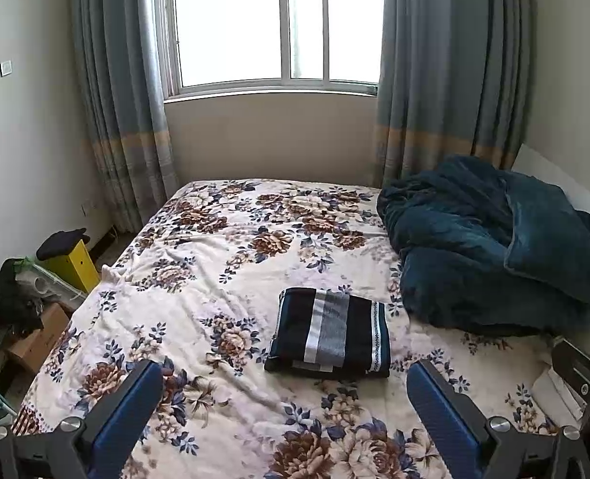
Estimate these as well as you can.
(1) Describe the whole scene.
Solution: A bedroom is seen from above a bed covered with a floral sheet, with two dark grippers at the bottom of the view. A folded black, grey and white striped cloth lies on the bed, and a dark teal blanket is heaped on the right. Behind the bed is a bright window with grey curtains, and boxes and other items sit on the left.
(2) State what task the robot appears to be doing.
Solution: The robot seems to be folding or handling a striped piece of fabric on a bed.
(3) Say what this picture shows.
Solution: Two gripper arms reach over a bed with a floral sheet, where a folded dark striped cloth lies near a bunched-up dark teal blanket.
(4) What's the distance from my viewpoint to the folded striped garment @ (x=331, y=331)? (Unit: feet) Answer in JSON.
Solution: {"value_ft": 3.1}
